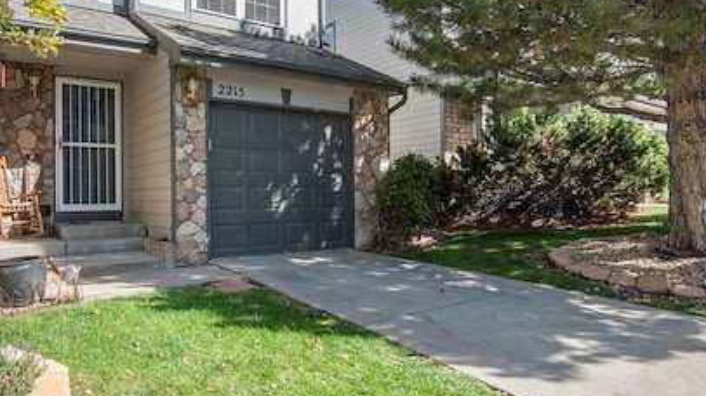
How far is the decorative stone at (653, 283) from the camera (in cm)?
520.3
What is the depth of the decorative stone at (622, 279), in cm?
547.7
